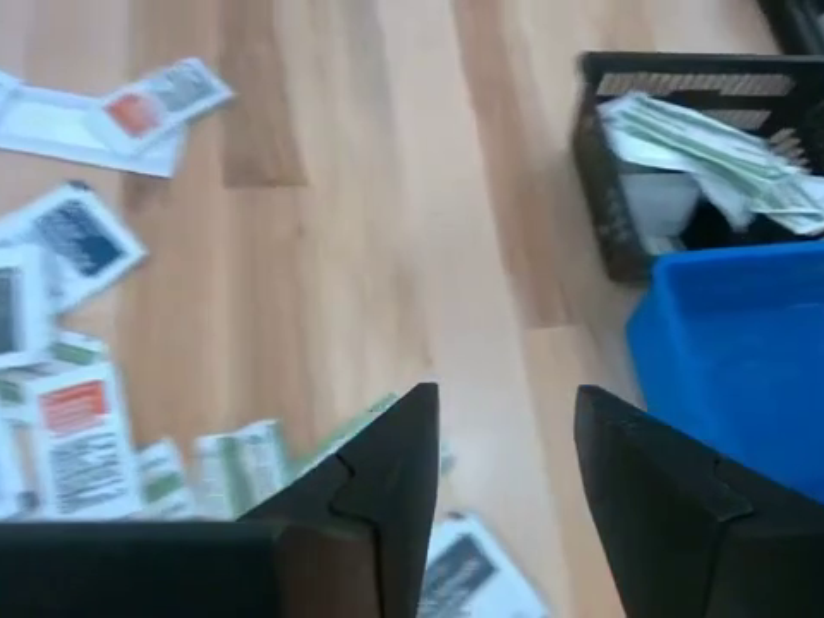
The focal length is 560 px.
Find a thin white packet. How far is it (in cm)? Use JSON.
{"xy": [182, 91], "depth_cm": 27.6}
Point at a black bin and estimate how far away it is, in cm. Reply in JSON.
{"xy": [773, 95], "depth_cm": 31.0}
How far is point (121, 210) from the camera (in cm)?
25.0
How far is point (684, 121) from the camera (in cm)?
26.6
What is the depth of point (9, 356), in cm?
21.6
